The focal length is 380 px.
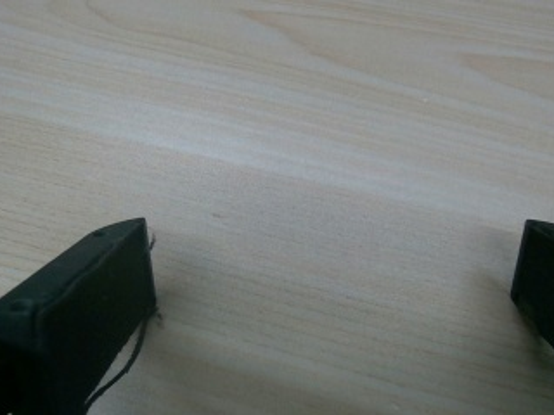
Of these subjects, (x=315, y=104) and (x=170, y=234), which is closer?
(x=170, y=234)

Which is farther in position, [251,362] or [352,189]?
[352,189]

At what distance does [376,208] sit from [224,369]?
3.04 inches

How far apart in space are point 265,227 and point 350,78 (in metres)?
0.083

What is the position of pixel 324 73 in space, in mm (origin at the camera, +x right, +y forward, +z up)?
(22, 173, 62)

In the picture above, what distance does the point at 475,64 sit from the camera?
0.565 feet

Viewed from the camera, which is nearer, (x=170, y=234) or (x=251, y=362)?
(x=251, y=362)

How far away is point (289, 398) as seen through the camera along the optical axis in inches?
4.45

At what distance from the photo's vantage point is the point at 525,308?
104mm

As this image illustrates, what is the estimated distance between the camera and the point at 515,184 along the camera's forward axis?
14.3 centimetres

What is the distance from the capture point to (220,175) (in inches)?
5.92

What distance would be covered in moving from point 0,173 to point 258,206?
0.344 feet

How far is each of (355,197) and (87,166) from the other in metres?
0.108

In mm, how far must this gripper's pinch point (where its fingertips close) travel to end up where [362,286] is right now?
29

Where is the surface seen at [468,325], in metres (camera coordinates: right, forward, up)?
(0.063, 0.120, -0.039)

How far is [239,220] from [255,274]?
2.2 centimetres

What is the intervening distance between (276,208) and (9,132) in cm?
12.0

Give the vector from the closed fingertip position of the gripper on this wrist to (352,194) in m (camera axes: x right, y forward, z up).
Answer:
(0.014, 0.032, 0.011)

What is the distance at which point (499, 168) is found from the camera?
0.146 metres

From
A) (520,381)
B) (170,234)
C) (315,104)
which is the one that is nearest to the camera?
(520,381)

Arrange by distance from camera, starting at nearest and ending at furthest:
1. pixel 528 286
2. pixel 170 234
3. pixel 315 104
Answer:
pixel 528 286, pixel 170 234, pixel 315 104

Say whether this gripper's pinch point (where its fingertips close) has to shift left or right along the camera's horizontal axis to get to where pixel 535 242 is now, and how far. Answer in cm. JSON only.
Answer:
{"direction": "right", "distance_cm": 4.7}

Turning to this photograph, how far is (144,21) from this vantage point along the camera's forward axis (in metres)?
0.194

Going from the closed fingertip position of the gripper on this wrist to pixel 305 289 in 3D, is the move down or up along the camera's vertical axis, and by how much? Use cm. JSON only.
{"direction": "down", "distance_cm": 2.2}

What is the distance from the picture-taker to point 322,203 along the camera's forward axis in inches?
5.61

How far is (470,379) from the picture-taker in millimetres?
112

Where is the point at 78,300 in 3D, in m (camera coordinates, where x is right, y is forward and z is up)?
(-0.033, 0.065, -0.016)
